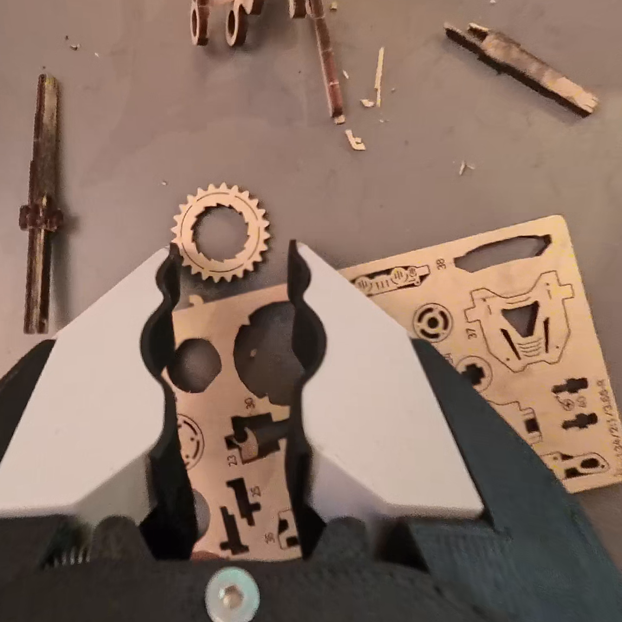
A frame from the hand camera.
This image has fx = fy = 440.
From the viewpoint of this photo, the dark axle rod at [41, 207] is 5.2 in away.
Given pixel [54, 194] and the laser-cut plywood sheet at [503, 337], the farther one from the lens is the laser-cut plywood sheet at [503, 337].
The vector from the dark strip at [520, 69] to the small wooden gear at [224, 235] has a length of 4.5 in.
The estimated depth of the small wooden gear at [224, 235] from the camera is 6.0 in.
The distance between the lens and pixel [216, 76] is 5.9 in.
